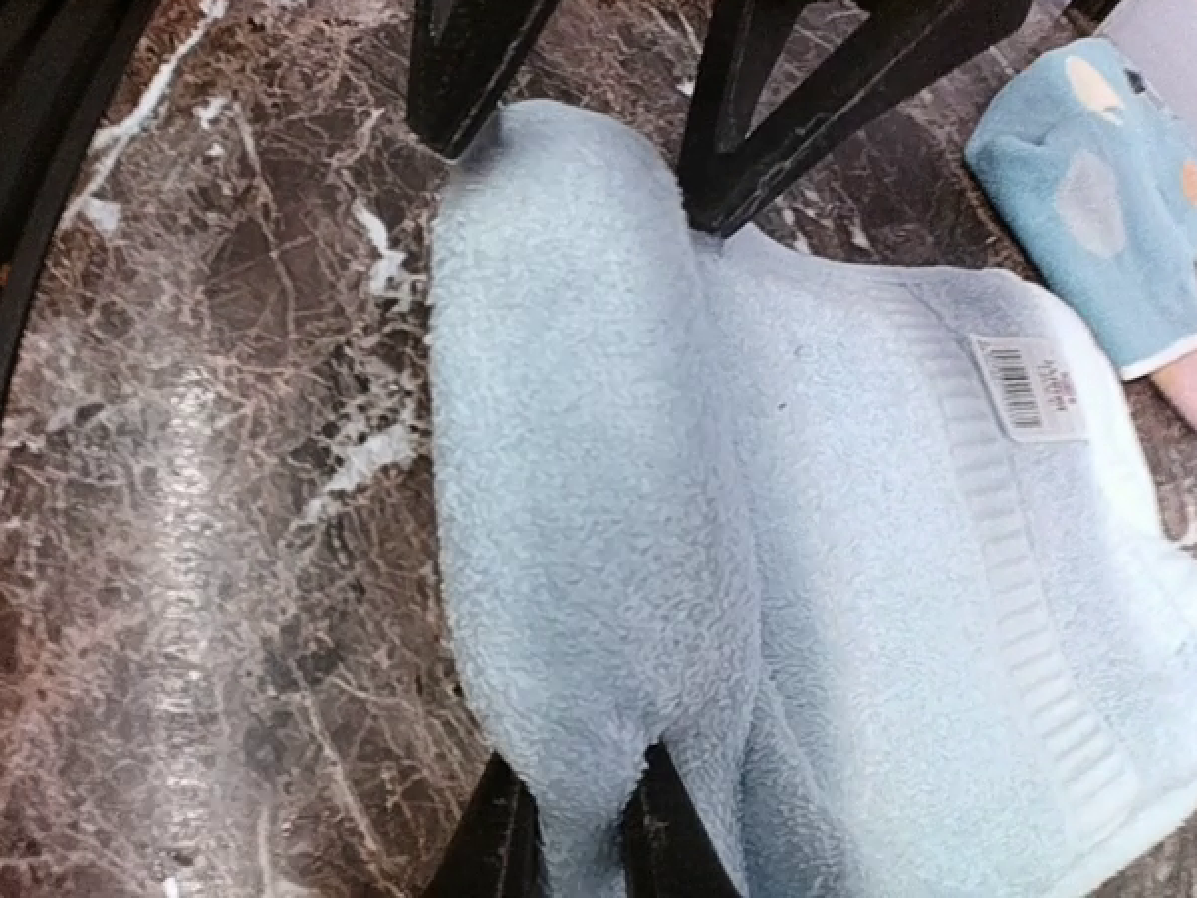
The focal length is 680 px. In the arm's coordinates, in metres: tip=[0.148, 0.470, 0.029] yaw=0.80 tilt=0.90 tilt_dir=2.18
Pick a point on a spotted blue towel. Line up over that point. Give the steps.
Spotted blue towel: at (1100, 182)
Spot straight below the gripper: (551, 760)
Offset right in the image ≈ 0.210 m
Offset up in the image ≈ 0.177 m
Image right, in the arm's axes = (cos(yaw), sin(yaw)) = (cos(0.80), sin(0.80)) = (0.697, 0.717)
Image up, in the arm's axes = (-sin(yaw), cos(yaw)) = (-0.717, 0.697)
Move = offset right × image right + offset up × image up = 0.210 × (0.697, 0.717) + 0.177 × (-0.717, 0.697) = (0.019, 0.274) m
Target = tip + move = (0.148, 0.470) + (0.019, 0.274) = (0.167, 0.744) m
Length of the move = √(0.019² + 0.274²) = 0.275 m
Lined up before moving (within 0.02 m)? 0.275 ≥ 0.02, so no
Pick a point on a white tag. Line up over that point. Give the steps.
White tag: at (1024, 371)
Spot straight below the gripper: (551, 760)
Offset right in the image ≈ 0.129 m
Offset up in the image ≈ 0.087 m
Image right, in the arm's axes = (cos(yaw), sin(yaw)) = (cos(0.80), sin(0.80)) = (0.697, 0.717)
Image up, in the arm's axes = (-sin(yaw), cos(yaw)) = (-0.717, 0.697)
Move = offset right × image right + offset up × image up = 0.129 × (0.697, 0.717) + 0.087 × (-0.717, 0.697) = (0.028, 0.153) m
Target = tip + move = (0.148, 0.470) + (0.028, 0.153) = (0.176, 0.623) m
Length of the move = √(0.028² + 0.153²) = 0.156 m
Lined up before moving (within 0.02 m)? 0.156 ≥ 0.02, so no
